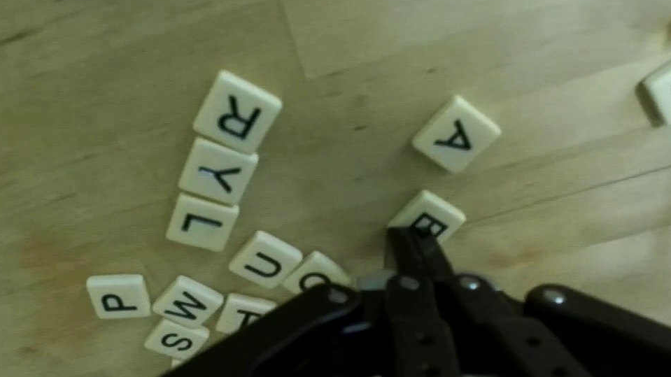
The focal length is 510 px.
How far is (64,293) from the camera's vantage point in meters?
0.177

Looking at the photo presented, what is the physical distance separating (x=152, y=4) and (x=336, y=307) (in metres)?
0.084

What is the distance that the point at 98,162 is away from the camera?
0.484 ft

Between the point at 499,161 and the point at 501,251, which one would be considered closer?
the point at 499,161

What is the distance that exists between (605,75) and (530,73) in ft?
0.073

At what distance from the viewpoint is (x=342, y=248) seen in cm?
17.8

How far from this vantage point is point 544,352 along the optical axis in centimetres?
9.4

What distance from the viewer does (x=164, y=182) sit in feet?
0.506

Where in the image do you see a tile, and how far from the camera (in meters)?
[457,135], 0.152 meters

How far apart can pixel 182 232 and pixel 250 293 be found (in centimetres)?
3.9

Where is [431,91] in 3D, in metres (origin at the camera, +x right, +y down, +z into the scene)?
(0.027, -0.027, 0.146)

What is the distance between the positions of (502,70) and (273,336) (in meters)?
0.095

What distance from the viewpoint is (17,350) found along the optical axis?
7.56 inches

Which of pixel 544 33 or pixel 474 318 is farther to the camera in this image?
pixel 544 33

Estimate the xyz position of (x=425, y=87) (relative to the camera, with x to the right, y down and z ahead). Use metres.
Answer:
(0.025, -0.028, 0.145)

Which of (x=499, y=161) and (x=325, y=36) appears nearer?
(x=325, y=36)

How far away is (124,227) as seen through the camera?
0.163 meters

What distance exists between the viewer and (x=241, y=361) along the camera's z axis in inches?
3.76
